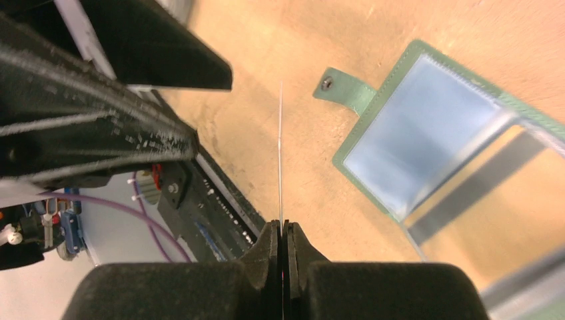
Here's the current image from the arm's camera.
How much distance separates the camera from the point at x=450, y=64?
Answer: That's 0.17 meters.
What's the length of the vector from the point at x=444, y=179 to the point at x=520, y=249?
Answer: approx 0.05 meters
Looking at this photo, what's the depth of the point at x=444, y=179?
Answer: Looks like 0.18 meters.
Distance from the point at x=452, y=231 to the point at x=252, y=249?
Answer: Estimated: 0.13 meters.
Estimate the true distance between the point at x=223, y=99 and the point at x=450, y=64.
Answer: Somewhere around 0.22 meters.
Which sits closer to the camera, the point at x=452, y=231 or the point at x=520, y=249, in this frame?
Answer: The point at x=520, y=249 sits closer.
